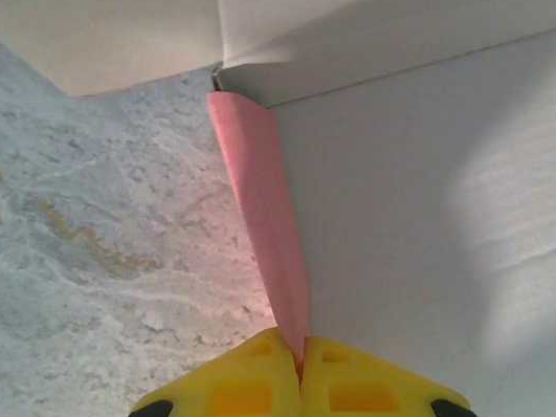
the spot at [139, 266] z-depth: 10.4 cm.
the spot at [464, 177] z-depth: 11.3 cm.
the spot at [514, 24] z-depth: 10.4 cm.
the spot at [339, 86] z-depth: 10.9 cm.
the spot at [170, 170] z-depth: 10.6 cm.
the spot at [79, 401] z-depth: 10.1 cm.
